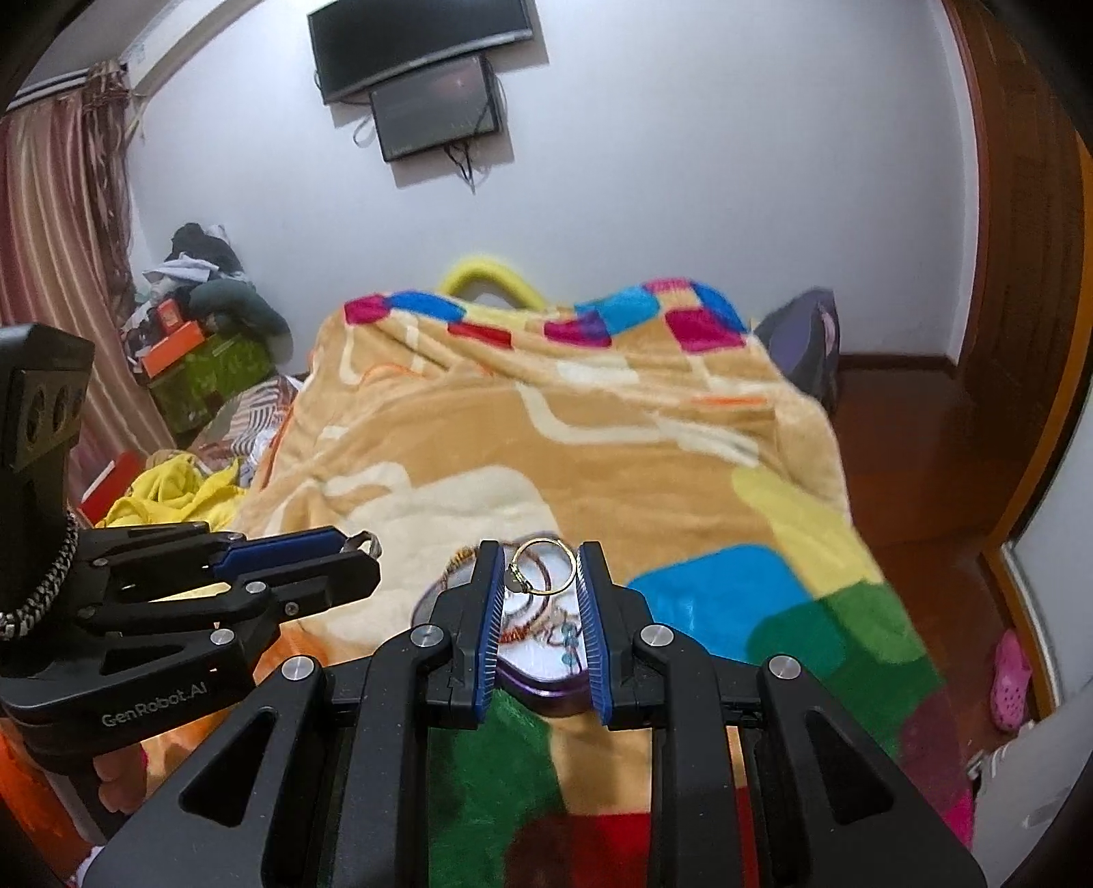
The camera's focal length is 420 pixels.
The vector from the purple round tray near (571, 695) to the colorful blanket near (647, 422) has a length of 26.1 centimeters.
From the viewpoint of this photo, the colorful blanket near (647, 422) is 36.9 centimeters away.
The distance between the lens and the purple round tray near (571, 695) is 16.1 centimeters.
